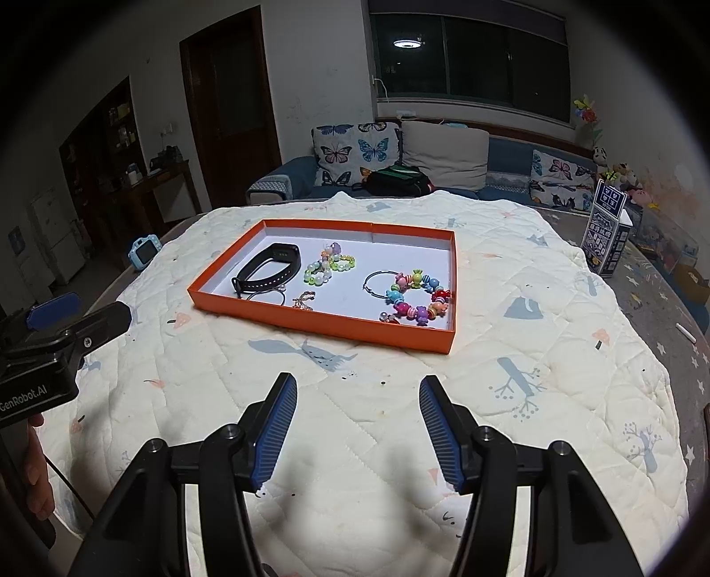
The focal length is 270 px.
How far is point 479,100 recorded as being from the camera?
188.3 centimetres

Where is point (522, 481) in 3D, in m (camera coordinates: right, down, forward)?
(0.051, 0.054, 0.060)

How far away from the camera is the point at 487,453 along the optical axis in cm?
6.4

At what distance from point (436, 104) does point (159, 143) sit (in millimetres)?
2749

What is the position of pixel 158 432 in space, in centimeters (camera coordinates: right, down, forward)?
(-17.9, 11.3, 17.9)

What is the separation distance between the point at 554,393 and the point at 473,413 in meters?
0.08

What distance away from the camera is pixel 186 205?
7.757 feet

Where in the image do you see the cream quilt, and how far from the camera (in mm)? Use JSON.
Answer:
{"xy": [356, 400], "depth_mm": 204}

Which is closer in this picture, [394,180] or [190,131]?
[394,180]

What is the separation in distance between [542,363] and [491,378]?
2.20 inches

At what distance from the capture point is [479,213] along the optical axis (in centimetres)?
44.4

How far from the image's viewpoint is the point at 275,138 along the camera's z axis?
73.81 inches

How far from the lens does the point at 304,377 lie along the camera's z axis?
224 millimetres

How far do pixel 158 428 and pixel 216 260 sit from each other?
23.0 centimetres

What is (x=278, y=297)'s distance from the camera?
30.8 centimetres

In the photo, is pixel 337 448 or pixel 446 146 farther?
pixel 446 146

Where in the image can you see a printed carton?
(607, 239)

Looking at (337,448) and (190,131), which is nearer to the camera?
(337,448)

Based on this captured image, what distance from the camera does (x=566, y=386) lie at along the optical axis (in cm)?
17.8
